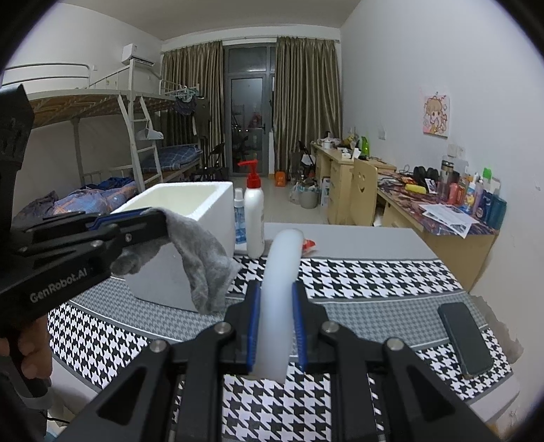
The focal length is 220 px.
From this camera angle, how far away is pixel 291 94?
127.30 inches

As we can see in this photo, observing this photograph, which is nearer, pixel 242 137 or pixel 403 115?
pixel 403 115

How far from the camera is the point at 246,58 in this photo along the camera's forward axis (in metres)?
3.107

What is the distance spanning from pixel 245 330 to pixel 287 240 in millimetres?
84

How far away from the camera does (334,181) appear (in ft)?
6.523

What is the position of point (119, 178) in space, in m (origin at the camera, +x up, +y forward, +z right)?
(0.432, 1.674, -1.467)

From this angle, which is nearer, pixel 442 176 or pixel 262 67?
pixel 442 176

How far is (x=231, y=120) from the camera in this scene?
143.55 inches

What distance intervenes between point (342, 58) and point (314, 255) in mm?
3968

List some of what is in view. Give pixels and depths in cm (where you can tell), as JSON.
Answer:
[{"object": "white foam tube", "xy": [280, 273], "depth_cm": 12.9}, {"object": "small spray bottle", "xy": [240, 220]}, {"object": "white foam box", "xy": [192, 214]}, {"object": "houndstooth-covered table", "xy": [363, 276], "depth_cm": 38.4}, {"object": "dark phone", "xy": [465, 338]}]

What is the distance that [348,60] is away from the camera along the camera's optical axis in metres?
2.594

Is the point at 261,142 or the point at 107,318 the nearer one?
the point at 107,318

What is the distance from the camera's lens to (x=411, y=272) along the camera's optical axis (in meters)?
0.384

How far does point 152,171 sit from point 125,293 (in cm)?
293.0

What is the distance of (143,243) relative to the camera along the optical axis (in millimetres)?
137

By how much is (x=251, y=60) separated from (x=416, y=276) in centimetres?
417.5

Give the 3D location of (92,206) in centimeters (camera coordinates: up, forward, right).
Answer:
(11.6, 108.6, -121.9)

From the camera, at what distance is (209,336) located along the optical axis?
0.234 ft
